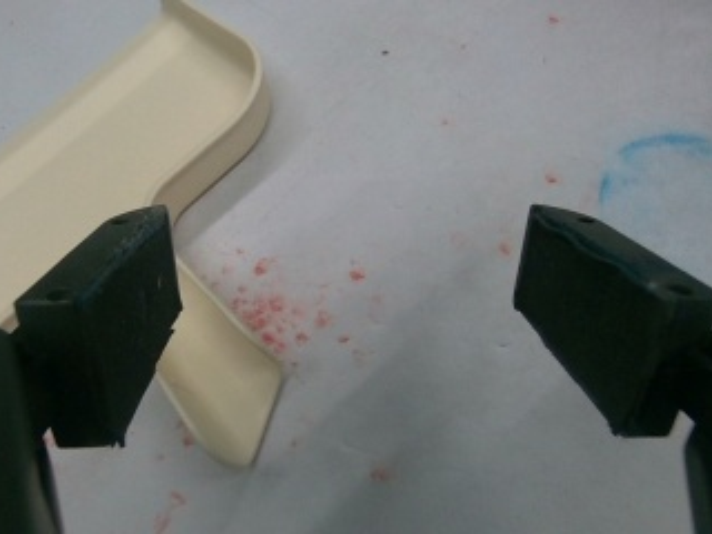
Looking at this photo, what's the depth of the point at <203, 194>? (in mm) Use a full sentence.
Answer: Along the camera's viewing axis, the point at <203, 194> is 176 millimetres out.
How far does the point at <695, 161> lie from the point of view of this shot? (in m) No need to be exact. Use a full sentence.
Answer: The distance from the camera to the point at <695, 161> is 0.15 metres.
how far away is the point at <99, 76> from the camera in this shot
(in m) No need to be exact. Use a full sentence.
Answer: From where the picture was taken, the point at <99, 76> is about 0.21 metres away.
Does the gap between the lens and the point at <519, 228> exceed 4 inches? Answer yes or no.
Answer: Yes
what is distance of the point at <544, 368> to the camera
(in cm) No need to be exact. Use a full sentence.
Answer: The point at <544, 368> sits 13 centimetres from the camera.
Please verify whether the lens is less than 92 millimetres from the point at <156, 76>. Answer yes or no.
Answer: No
